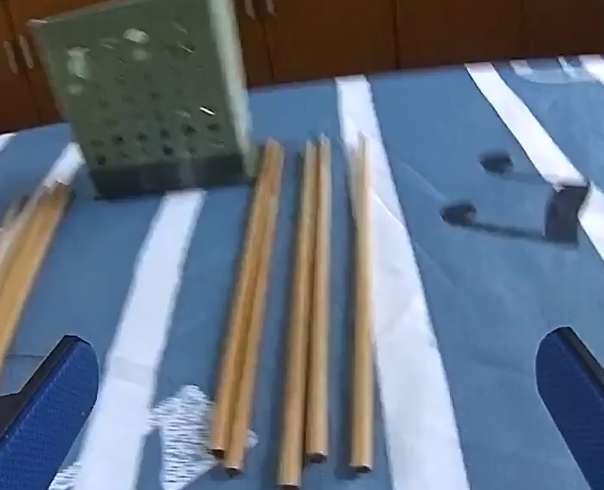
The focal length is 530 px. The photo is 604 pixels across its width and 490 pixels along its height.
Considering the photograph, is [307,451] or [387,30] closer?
[307,451]

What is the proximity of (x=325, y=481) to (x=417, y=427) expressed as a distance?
44 mm

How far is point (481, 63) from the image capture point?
1508 mm

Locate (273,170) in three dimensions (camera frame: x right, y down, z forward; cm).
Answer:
(-2.0, -5.3, 37.8)

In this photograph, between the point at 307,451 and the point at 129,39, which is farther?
the point at 129,39

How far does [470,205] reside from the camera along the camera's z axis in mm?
320

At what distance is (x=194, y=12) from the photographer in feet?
0.97

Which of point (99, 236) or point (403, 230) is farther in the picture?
point (99, 236)

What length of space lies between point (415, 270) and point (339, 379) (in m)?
0.08

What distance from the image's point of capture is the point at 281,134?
1.419ft

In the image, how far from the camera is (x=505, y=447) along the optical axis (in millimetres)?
190

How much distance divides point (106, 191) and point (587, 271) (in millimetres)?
332

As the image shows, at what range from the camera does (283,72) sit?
1.50 meters

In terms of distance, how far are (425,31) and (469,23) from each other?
0.14 meters

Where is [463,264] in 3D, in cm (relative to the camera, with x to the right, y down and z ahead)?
(8.7, 1.1, 27.9)

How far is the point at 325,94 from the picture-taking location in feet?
1.60

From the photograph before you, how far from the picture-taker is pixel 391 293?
0.27 meters

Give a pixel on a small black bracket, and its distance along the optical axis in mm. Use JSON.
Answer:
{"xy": [564, 213], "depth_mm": 297}
